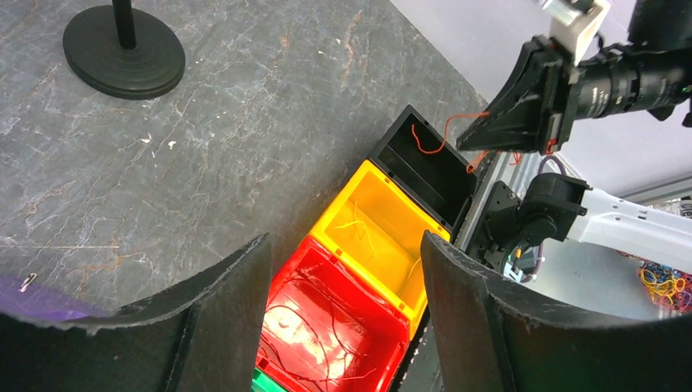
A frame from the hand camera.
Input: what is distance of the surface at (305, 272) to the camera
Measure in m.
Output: 0.389
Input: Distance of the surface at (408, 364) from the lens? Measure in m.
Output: 0.437
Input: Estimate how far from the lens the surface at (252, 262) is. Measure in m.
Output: 0.117
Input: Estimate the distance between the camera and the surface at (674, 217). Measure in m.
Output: 0.422
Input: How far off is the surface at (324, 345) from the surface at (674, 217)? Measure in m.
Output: 0.446
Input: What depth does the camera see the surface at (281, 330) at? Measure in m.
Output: 0.375
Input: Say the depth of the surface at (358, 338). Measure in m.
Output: 0.414
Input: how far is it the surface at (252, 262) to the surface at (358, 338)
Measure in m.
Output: 0.334
